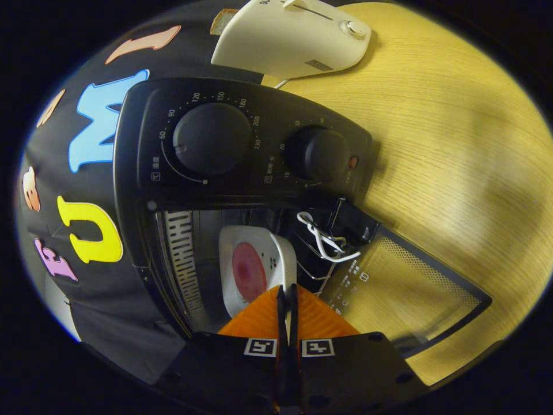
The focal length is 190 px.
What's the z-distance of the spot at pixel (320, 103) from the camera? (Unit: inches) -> approx. 8.4 in
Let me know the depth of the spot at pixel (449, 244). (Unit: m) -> approx. 0.086 m
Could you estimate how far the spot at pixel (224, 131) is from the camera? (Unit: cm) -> approx. 7.4 cm
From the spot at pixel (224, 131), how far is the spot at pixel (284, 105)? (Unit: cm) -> approx. 4.0 cm
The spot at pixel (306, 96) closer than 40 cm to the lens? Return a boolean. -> true
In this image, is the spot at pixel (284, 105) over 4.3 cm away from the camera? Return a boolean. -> true
